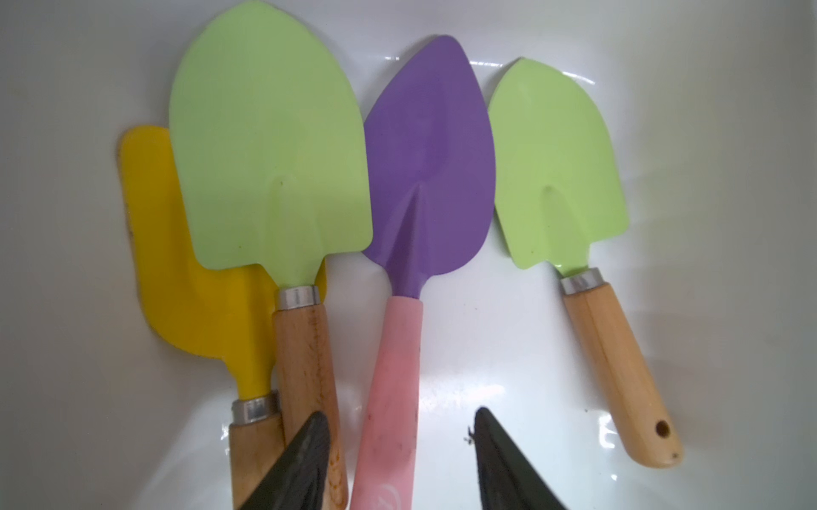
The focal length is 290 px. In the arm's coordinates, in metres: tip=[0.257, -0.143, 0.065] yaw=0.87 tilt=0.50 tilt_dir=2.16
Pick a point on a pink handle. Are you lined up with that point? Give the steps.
Pink handle: at (397, 374)
Going straight down, the gripper lands at: (393, 392)
Gap right in the image ≈ 0.003 m
Gap up in the image ≈ 0.006 m
Image right, in the arm's axes = (cos(yaw), sin(yaw)) = (cos(0.87), sin(0.87)) = (0.645, 0.764)
Image up, in the arm's axes = (-sin(yaw), cos(yaw)) = (-0.764, 0.645)
Move = gap right × image right + gap up × image up = 0.003 × (0.645, 0.764) + 0.006 × (-0.764, 0.645) = (-0.003, 0.006) m
New position = tip + move = (0.257, -0.143) + (-0.003, 0.006) = (0.254, -0.137) m
Distance to move = √((-0.003)² + 0.006²) = 0.007 m
Lined up (within 0.02 m)? 0.007 < 0.02, so yes
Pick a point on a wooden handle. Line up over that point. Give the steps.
Wooden handle: at (308, 366)
Going straight down, the gripper lands at: (393, 392)
Gap right in the image ≈ -0.033 m
Gap up in the image ≈ 0.011 m
Image right, in the arm's axes = (cos(yaw), sin(yaw)) = (cos(0.87), sin(0.87)) = (0.645, 0.764)
Image up, in the arm's axes = (-sin(yaw), cos(yaw)) = (-0.764, 0.645)
Move = gap right × image right + gap up × image up = -0.033 × (0.645, 0.764) + 0.011 × (-0.764, 0.645) = (-0.030, -0.018) m
New position = tip + move = (0.257, -0.143) + (-0.030, -0.018) = (0.227, -0.161) m
Distance to move = √((-0.030)² + (-0.018)²) = 0.035 m
Already lined up (within 0.02 m)? 0.035 ≥ 0.02, so no
